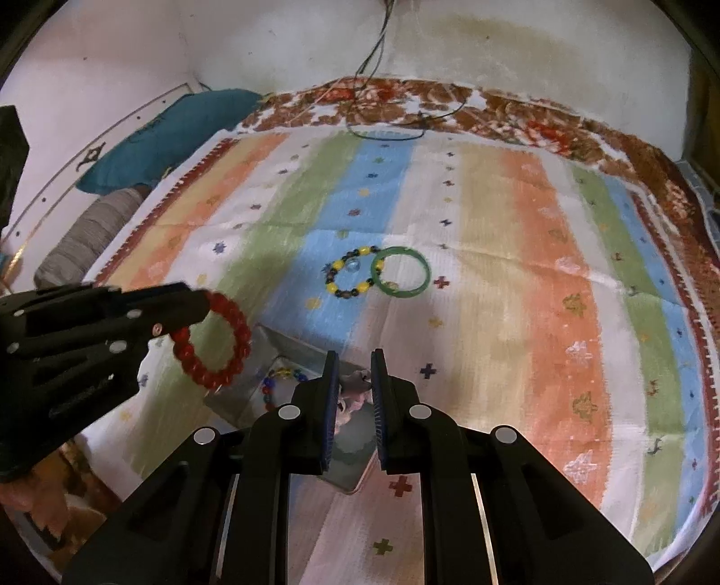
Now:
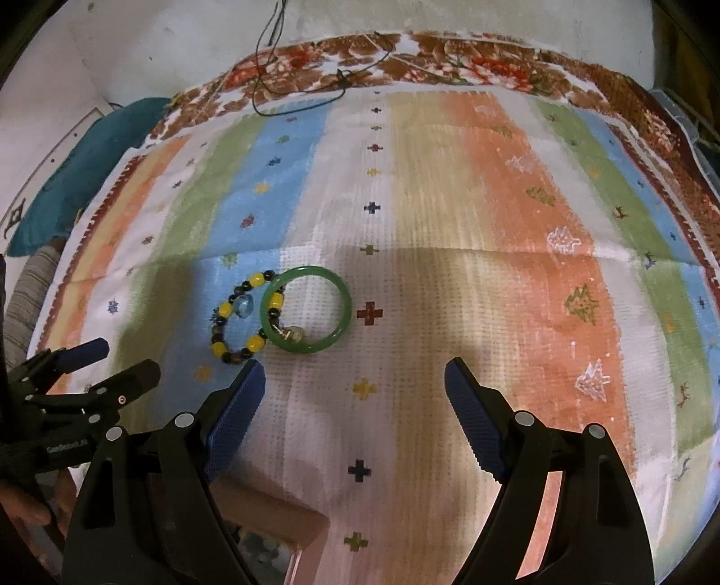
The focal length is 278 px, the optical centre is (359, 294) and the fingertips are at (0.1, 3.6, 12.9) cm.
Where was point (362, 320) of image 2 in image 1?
[436, 285]
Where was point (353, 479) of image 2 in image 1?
[422, 377]
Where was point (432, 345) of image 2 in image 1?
[478, 307]
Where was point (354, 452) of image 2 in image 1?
[426, 358]
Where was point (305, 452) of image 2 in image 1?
[392, 354]
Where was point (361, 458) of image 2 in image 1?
[430, 362]
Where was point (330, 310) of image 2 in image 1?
[416, 276]
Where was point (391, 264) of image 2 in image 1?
[457, 257]
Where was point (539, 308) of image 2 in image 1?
[545, 300]
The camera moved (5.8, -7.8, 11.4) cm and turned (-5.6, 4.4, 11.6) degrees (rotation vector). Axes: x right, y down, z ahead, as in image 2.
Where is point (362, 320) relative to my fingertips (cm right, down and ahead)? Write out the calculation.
In image 1: (436, 285)
Lens distortion: small
Without the rotation = (436, 285) rotated by (5.6, -4.4, -11.6) degrees = (408, 245)
Shift in y = 245 - 320 = -75 px
Pixels from centre = 245 - 294 = -49 px
Depth = (focal length * move down - pixels from centre * move ahead) / shift = (278 * (-7.8) - (-49) * 11.4) / (-75) = (-2168.4 - (-558.6)) / (-75) = -1609.8 / (-75) = 21.5 cm
Right of the camera = (x - centre x) * depth / focal length = (362 - 359) * 21.5 / 278 = 0.2 cm
Down from the camera = (y - centre y) * depth / focal length = (320 - 294) * 21.5 / 278 = 2.0 cm
From the fingertips = (right, down, depth) - fingertips = (0.2, 2.0, 21.5) - (0.1, 3.6, 12.9) = (0.1, -1.6, 8.6) cm
Would closing now pinch that exact spot? no
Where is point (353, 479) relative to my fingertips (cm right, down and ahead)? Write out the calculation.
In image 1: (422, 377)
Lens distortion: too large to triangulate
Depth by eye ~ 15.3 cm
Right of the camera ~ -0.4 cm
Down from the camera ~ 12.2 cm
From the fingertips = (right, down, depth) - fingertips = (-0.4, 12.2, 15.3) - (0.1, 3.6, 12.9) = (-0.5, 8.6, 2.4) cm
Would closing now pinch that exact spot? no
